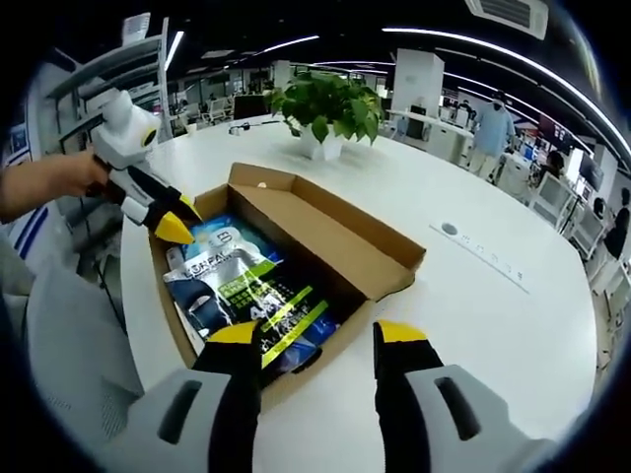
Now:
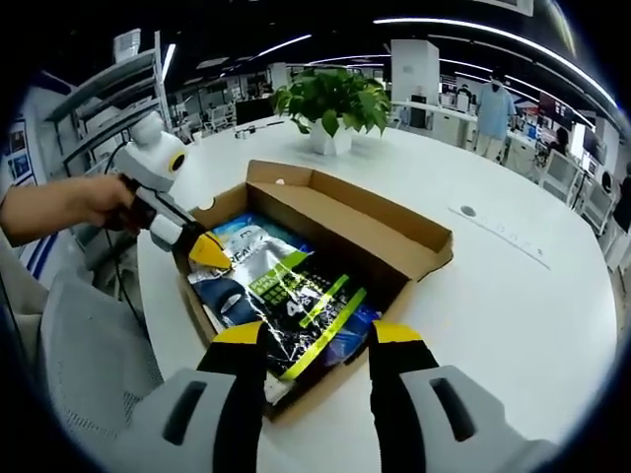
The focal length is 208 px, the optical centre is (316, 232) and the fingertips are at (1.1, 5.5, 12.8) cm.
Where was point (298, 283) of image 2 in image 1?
[263, 290]
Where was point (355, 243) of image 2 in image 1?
[321, 258]
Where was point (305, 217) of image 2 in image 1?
[277, 226]
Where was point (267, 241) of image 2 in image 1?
[240, 249]
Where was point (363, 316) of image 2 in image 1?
[321, 327]
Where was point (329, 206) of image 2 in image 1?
[307, 214]
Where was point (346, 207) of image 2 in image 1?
[325, 216]
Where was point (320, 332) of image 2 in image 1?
[279, 338]
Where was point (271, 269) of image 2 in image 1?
[240, 275]
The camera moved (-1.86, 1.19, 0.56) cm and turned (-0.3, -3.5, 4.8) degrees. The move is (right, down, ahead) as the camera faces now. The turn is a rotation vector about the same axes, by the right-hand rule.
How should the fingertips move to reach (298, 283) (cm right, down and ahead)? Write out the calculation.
Match in image 1: (263, 290)
Lens distortion: too large to triangulate
Estimated depth ≈ 20.0 cm
Right of the camera = (x − centre x) × depth ÷ focal length = (298 − 316) × 20.0 ÷ 208 = -1.7 cm
Down from the camera = (y − centre y) × depth ÷ focal length = (283 − 232) × 20.0 ÷ 208 = 4.9 cm
Offset = (right, down, depth) − fingertips = (-1.7, 4.9, 20.0) − (1.1, 5.5, 12.8) = (-2.8, -0.6, 7.2) cm
Between the fingers? no
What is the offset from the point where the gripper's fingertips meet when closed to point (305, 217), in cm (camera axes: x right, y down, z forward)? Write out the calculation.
Match in image 1: (277, 226)
Lens distortion: small
With the camera's turn undone = (277, 226) rotated by (0.3, 3.5, -4.8) degrees = (290, 228)
Parallax in x = 290 − 305 = -15 px
Pixels from centre = 290 − 316 = -26 px
Depth = (focal length × move right − pixels from centre × move ahead) ÷ parallax = (208 × (-1.86) − (-26) × 0.56) ÷ (-15) = (-386.88 − (-14.56)) ÷ (-15) = -372.32 ÷ (-15) = 24.8 cm
Right of the camera = (x − centre x) × depth ÷ focal length = (305 − 316) × 24.8 ÷ 208 = -1.3 cm
Down from the camera = (y − centre y) × depth ÷ focal length = (217 − 232) × 24.8 ÷ 208 = -1.8 cm
Offset = (right, down, depth) − fingertips = (-1.3, -1.8, 24.8) − (1.1, 5.5, 12.8) = (-2.4, -7.3, 12.0) cm
Between the fingers? no
